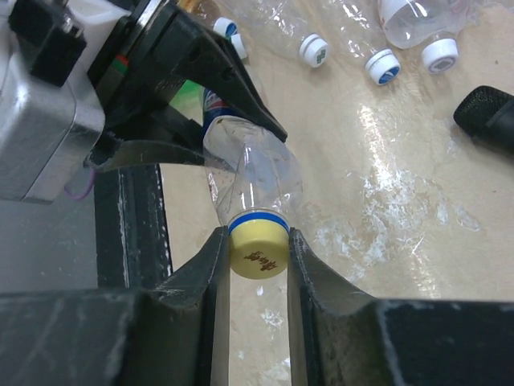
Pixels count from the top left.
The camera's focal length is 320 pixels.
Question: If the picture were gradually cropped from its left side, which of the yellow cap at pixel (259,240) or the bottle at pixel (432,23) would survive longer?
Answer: the bottle

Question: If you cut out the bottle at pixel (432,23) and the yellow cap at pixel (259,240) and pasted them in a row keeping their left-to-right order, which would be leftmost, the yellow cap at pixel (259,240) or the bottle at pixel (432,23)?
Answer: the yellow cap

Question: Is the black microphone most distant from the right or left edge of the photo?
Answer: left

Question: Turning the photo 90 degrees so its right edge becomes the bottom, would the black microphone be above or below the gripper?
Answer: below

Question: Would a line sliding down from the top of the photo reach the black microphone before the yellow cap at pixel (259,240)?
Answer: yes

